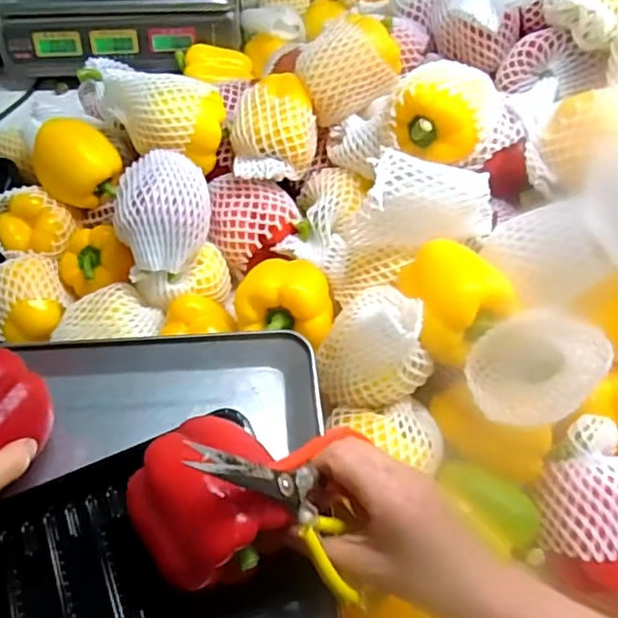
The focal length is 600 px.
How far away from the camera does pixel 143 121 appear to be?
1.925 feet

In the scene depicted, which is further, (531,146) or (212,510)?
(531,146)

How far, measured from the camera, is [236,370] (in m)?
0.47

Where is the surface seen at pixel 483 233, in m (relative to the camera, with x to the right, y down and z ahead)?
(0.158, -0.070, 0.566)

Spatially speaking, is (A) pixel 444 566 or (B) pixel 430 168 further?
(B) pixel 430 168

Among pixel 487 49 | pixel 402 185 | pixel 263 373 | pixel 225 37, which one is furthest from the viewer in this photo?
pixel 225 37

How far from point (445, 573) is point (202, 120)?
451mm

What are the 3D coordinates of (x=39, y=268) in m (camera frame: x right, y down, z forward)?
(-0.268, -0.041, 0.575)

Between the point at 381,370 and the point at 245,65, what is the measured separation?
514 mm

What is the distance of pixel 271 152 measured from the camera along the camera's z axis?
1.959 feet

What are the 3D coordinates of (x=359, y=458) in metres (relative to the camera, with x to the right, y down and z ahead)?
(0.029, 0.086, 0.359)

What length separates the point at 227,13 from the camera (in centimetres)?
80.0

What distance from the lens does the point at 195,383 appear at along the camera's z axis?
1.549 feet

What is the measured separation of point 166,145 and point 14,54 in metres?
0.39

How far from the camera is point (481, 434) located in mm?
520

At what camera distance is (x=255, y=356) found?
1.570ft

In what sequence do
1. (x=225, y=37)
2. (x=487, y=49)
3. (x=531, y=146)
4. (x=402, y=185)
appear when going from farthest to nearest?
1. (x=225, y=37)
2. (x=487, y=49)
3. (x=531, y=146)
4. (x=402, y=185)

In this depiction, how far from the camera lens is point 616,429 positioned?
519 mm

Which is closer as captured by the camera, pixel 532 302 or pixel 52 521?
pixel 52 521

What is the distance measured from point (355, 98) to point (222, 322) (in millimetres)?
270

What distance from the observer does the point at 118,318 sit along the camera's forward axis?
53.2 centimetres

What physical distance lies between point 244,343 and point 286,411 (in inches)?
2.49

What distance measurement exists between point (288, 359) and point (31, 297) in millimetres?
272
